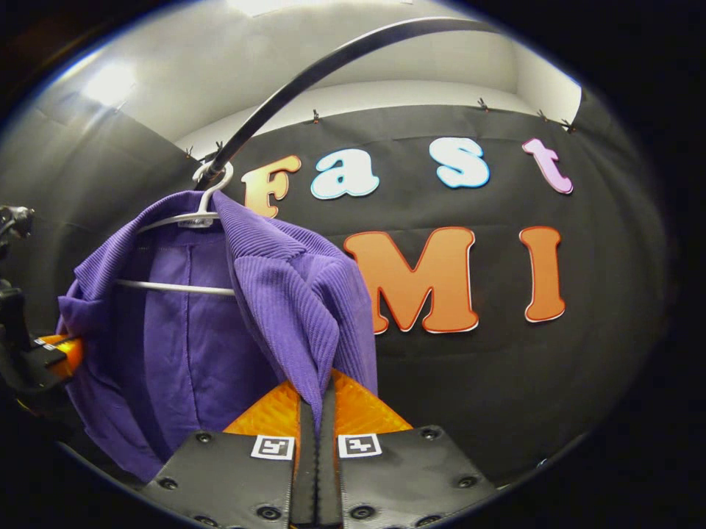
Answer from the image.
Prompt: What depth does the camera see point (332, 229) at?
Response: approximately 0.742 metres

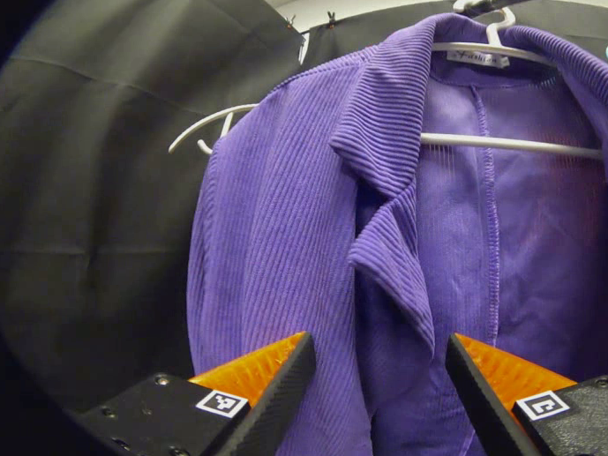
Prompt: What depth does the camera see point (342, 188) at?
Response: approximately 0.145 metres

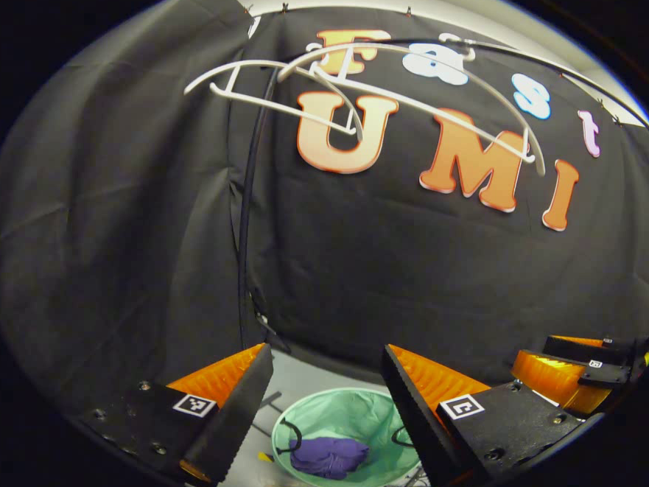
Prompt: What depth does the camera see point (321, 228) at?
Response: approximately 0.710 metres

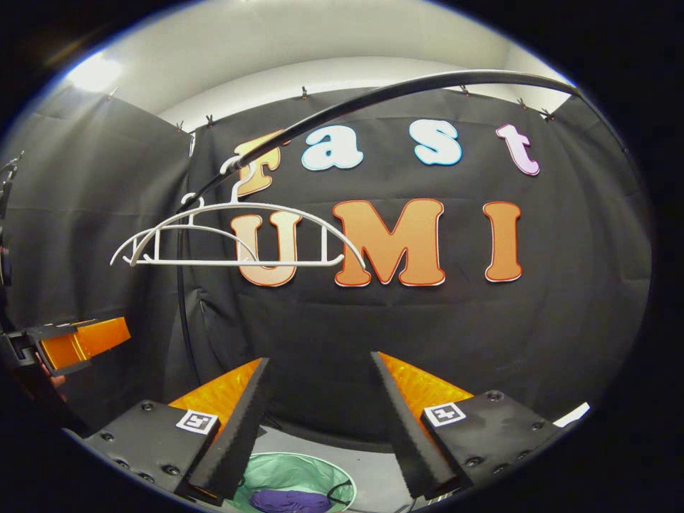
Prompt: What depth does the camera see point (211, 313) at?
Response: approximately 0.905 metres

